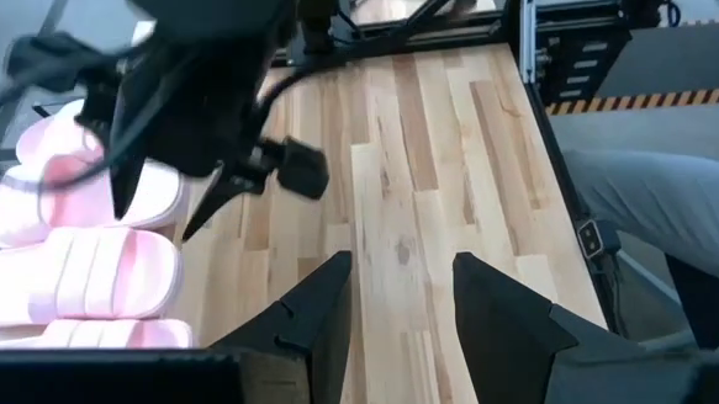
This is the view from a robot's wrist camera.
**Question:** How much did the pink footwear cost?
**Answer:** The photo can't tell us what the pink footwear cost.

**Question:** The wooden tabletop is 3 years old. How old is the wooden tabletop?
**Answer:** 3 years old

**Question:** Am I right that the slides @ column 86, row 249 is closer to the camera than the spot at column 421, row 16, or not?
**Answer:** Yes

**Question:** Camera-to-spot at column 623, row 92 range? Roughly is fine.
**Answer:** 1.8 m

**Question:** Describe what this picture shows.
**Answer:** A robot gripper's dark jaws reach over a wooden tabletop with pink and white slides on the left, another dark robotic arm above, and part of a seated person's leg on the right.

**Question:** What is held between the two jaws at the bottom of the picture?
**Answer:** Nothing, they're empty.

